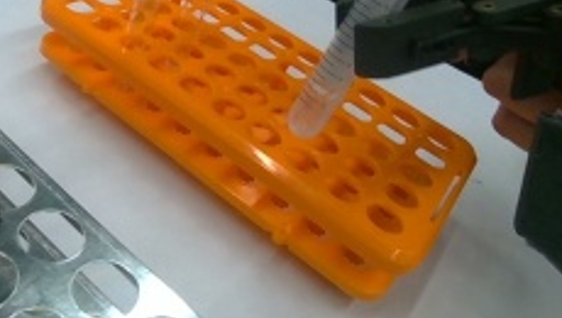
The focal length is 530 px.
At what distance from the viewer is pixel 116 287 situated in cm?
14.5

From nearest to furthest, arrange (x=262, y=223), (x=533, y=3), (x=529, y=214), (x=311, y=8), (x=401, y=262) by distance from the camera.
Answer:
1. (x=529, y=214)
2. (x=533, y=3)
3. (x=401, y=262)
4. (x=262, y=223)
5. (x=311, y=8)

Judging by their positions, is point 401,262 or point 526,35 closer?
point 526,35

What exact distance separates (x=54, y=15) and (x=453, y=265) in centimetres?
26.5

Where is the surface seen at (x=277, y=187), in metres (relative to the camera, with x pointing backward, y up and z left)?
(-0.250, -0.013, 0.003)

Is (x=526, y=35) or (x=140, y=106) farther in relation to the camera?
(x=140, y=106)

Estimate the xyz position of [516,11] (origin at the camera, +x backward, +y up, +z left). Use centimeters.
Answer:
(-20.1, 5.4, -8.3)

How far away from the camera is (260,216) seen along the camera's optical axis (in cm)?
26.4

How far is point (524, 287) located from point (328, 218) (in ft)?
0.487

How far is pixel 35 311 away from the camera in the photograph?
131 millimetres

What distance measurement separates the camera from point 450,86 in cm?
48.5

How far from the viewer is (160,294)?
0.149 metres

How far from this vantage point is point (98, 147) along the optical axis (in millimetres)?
281

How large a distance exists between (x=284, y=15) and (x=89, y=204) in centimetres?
29.0

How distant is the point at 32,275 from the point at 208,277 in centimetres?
11.9

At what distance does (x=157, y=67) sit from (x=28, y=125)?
0.257 feet

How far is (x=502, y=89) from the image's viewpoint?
0.259 metres

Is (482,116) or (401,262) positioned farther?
(482,116)

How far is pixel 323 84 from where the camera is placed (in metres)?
0.230

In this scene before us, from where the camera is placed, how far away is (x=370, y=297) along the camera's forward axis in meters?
0.255

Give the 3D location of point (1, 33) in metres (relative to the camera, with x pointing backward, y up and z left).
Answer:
(-0.322, 0.083, 0.184)

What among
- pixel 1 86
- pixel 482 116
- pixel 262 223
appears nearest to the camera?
pixel 262 223
